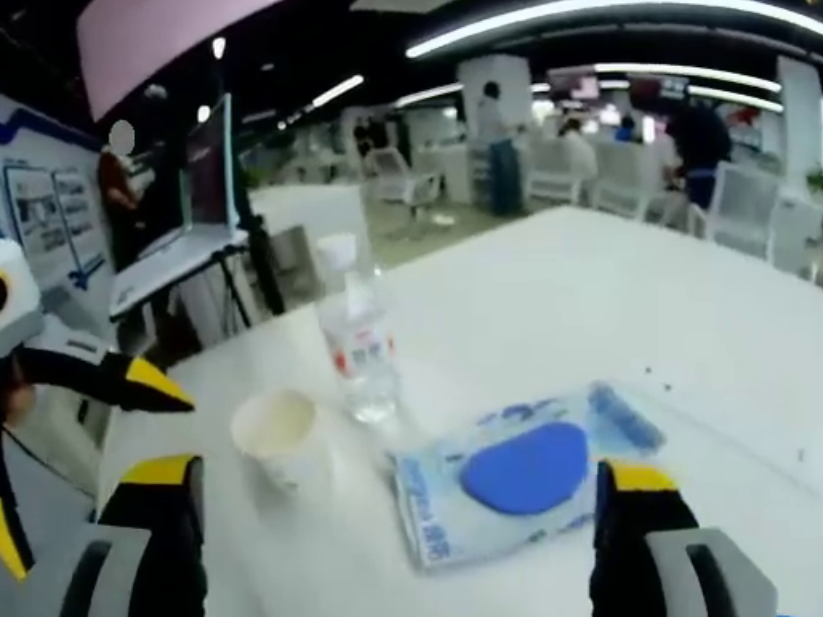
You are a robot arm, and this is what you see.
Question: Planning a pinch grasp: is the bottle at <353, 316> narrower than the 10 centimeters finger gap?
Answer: yes

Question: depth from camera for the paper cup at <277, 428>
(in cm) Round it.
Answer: 25 centimeters

